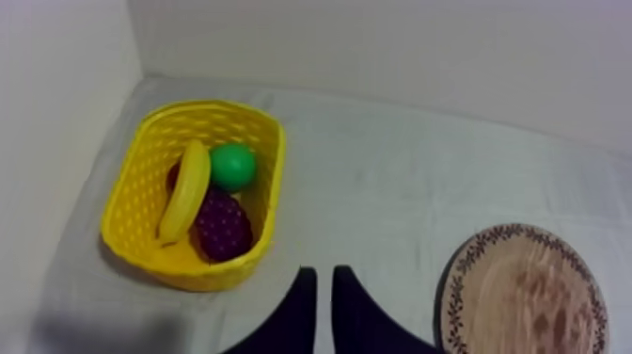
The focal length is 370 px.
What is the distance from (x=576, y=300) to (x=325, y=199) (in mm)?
434

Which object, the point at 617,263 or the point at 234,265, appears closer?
the point at 234,265

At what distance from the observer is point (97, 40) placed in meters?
0.478

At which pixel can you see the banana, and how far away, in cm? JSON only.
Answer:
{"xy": [185, 192], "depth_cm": 41.0}

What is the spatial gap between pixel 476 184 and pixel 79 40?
2.184 feet

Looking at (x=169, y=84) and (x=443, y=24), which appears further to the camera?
(x=169, y=84)

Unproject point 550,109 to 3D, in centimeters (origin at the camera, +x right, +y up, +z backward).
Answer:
(46.0, 13.8, -59.5)

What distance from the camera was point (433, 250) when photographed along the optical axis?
483 mm

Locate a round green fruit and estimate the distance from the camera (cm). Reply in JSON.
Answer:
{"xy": [232, 167], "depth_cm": 44.7}

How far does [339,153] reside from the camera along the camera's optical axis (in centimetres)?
56.5

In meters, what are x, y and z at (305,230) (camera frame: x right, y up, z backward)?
(-0.014, -0.068, -0.489)

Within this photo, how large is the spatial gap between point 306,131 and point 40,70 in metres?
0.419

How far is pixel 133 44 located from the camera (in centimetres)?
58.1

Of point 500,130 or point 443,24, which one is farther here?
point 500,130

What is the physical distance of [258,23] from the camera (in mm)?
549

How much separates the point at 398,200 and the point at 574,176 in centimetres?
39.9

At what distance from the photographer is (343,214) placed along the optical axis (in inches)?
19.95

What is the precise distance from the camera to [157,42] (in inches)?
23.20

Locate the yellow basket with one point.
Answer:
(266, 160)

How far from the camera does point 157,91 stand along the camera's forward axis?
62.2 cm
